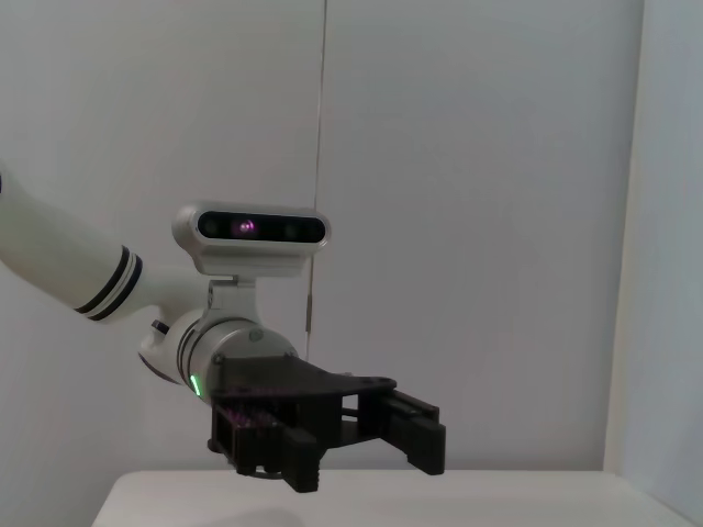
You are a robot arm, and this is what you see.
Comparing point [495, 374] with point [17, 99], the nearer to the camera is point [17, 99].
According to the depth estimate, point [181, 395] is 71.8cm from the camera.
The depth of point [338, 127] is 71.2cm.
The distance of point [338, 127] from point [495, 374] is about 33.5cm.
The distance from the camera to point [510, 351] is 77.5cm.
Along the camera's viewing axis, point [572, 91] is 75.3cm out.
